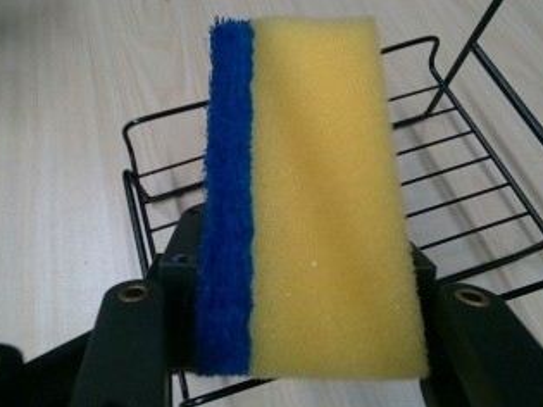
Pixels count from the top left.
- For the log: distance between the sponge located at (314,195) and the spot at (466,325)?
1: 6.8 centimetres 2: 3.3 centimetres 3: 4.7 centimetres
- 2: 3.3 centimetres
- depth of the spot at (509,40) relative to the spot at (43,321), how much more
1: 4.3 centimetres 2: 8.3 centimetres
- 2: 8.3 centimetres
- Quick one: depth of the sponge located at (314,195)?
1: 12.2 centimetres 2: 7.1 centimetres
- 2: 7.1 centimetres
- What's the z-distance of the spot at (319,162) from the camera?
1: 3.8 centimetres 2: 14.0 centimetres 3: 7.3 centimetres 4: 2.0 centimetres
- 3: 7.3 centimetres
